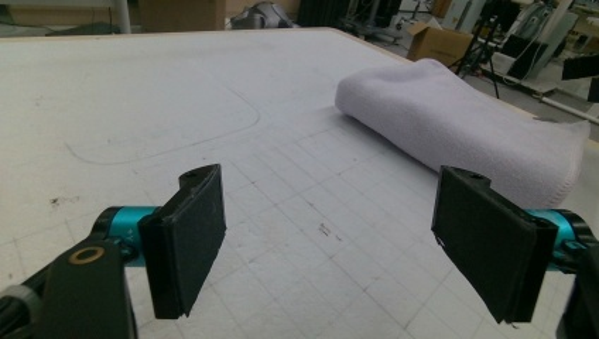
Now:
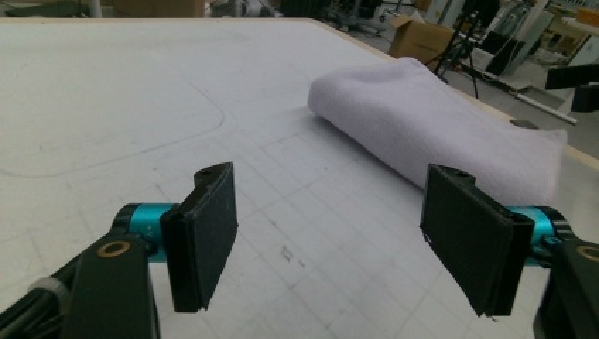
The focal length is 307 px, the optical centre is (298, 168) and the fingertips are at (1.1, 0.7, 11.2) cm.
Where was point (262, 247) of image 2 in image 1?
[302, 224]
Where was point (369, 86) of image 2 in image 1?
[392, 85]
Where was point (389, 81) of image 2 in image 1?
[411, 80]
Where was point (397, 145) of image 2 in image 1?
[421, 136]
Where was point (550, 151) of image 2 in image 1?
[572, 141]
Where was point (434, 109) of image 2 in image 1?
[455, 104]
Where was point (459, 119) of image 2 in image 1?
[480, 113]
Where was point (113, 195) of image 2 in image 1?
[172, 179]
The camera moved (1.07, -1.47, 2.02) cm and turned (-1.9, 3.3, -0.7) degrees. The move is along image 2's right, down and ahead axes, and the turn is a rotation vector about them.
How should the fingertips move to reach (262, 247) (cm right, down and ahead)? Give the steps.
In image 1: (302, 224)
Lens distortion: small
Without the rotation = (302, 224) rotated by (1.9, -3.3, 0.7) degrees = (284, 214)
Parallax in y = 214 - 247 = -33 px
Pixels from centre = 214 - 168 = 46 px
Depth = (focal length × move down - pixels from centre × move ahead) / parallax = (307 × (-1.47) - 46 × 2.02) / (-33) = (-451.29 - 92.92) / (-33) = -544.21 / (-33) = 16.5 cm
Right of the camera = (x - centre x) × depth / focal length = (262 - 298) × 16.5 / 307 = -1.9 cm
Down from the camera = (y - centre y) × depth / focal length = (247 - 168) × 16.5 / 307 = 4.2 cm
Offset = (right, down, depth) - fingertips = (-1.9, 4.2, 16.5) - (1.1, 0.7, 11.2) = (-3.0, 3.5, 5.3) cm
Between the fingers? no
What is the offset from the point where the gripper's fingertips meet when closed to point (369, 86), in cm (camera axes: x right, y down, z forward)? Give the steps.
In image 1: (392, 85)
Lens distortion: small
Without the rotation = (392, 85) rotated by (1.9, -3.3, 0.7) degrees = (375, 76)
Parallax in y = 76 - 86 = -10 px
Pixels from centre = 76 - 168 = -92 px
Depth = (focal length × move down - pixels from centre × move ahead) / parallax = (307 × (-1.47) - (-92) × 2.02) / (-10) = (-451.29 - (-185.84)) / (-10) = -265.45 / (-10) = 26.5 cm
Right of the camera = (x - centre x) × depth / focal length = (369 - 298) × 26.5 / 307 = 6.1 cm
Down from the camera = (y - centre y) × depth / focal length = (86 - 168) × 26.5 / 307 = -7.1 cm
Offset = (right, down, depth) - fingertips = (6.1, -7.1, 26.5) - (1.1, 0.7, 11.2) = (5.0, -7.8, 15.3) cm
Between the fingers? no
